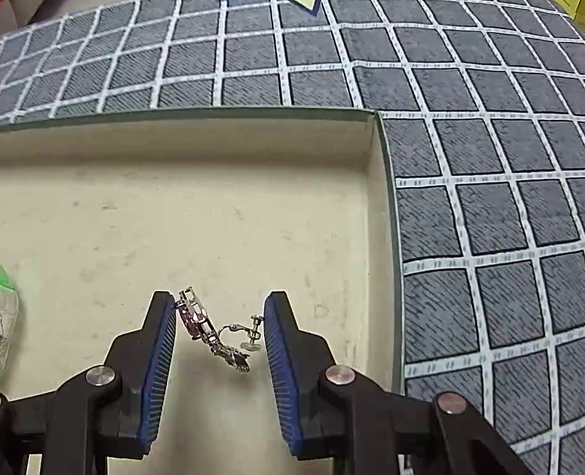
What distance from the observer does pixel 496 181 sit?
0.176 metres

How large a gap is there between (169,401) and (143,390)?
71 millimetres

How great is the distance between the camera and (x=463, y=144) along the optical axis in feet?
0.611

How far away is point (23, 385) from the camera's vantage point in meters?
0.132

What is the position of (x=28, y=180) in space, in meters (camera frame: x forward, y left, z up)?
(0.181, 0.152, 0.032)

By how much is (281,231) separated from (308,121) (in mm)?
48

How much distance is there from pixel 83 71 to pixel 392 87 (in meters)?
0.212

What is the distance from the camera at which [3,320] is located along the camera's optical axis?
13.5 centimetres

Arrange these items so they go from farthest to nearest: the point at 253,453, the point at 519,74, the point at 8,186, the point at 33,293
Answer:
the point at 519,74
the point at 8,186
the point at 33,293
the point at 253,453

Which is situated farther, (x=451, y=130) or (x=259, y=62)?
(x=259, y=62)

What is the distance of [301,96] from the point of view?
7.96 inches

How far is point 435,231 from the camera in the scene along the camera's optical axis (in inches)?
6.50

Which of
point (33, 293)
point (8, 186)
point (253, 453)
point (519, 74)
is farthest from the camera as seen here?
point (519, 74)

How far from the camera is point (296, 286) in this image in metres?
0.155

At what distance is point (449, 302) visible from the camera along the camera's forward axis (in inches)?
5.93

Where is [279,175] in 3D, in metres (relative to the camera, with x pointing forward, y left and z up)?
(0.176, 0.006, 0.029)

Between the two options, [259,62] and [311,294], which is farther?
[259,62]

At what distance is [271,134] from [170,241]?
0.214 feet

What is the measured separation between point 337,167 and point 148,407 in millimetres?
134

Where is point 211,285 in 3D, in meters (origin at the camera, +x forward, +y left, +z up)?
(0.155, 0.033, -0.020)

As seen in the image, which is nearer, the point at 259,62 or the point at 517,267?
the point at 517,267

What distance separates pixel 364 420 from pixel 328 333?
0.079 meters

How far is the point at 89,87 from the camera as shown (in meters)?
0.217
